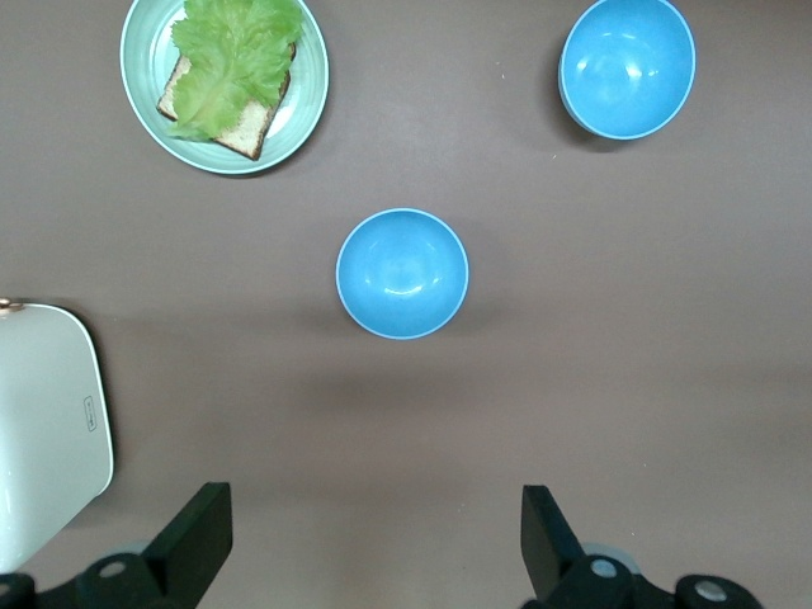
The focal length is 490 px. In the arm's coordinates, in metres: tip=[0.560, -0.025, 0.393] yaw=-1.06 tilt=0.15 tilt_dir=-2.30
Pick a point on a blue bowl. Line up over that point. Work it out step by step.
Blue bowl: pixel (401, 272)
Going straight down, the gripper lands at: (383, 288)
Error right in the image ≈ 0.020 m
Error up in the image ≈ 0.017 m
Image right, in the arm's axes = (cos(yaw), sin(yaw)) = (cos(-1.06), sin(-1.06)) = (0.489, -0.872)
Image up, in the arm's axes = (-sin(yaw), cos(yaw)) = (0.872, 0.489)
Move = error right × image right + error up × image up = 0.020 × (0.489, -0.872) + 0.017 × (0.872, 0.489) = (0.025, -0.009) m
Target = tip + move = (0.560, -0.025) + (0.025, -0.009) = (0.585, -0.034) m
Distance to move = √(0.025² + (-0.009)²) = 0.027 m
Lined up to begin with (within 0.02 m)? 0.027 ≥ 0.02, so no
